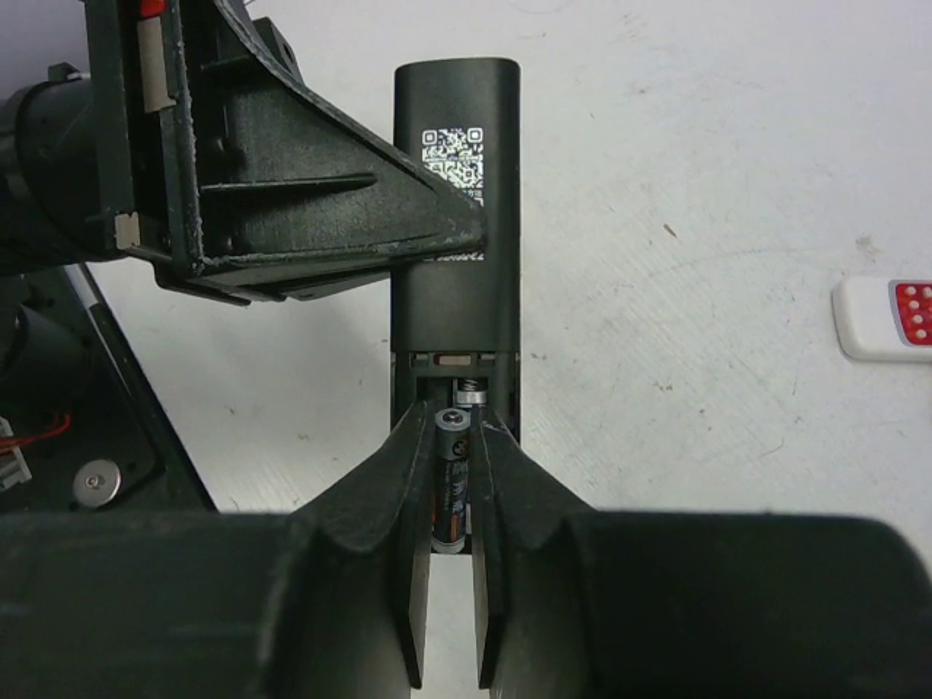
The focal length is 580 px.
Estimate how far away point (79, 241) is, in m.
0.187
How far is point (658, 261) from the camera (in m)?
0.387
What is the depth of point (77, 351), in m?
0.362
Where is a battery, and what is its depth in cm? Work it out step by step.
Location: (452, 466)
Endpoints: (448, 553), (453, 408)
Apparent size = √((453 - 448)² + (553 - 408)²) = 145 px
True size ≈ 4.0 cm
Depth = focal length × true size / apparent size = 580 × 4.0 / 145 = 16.0 cm
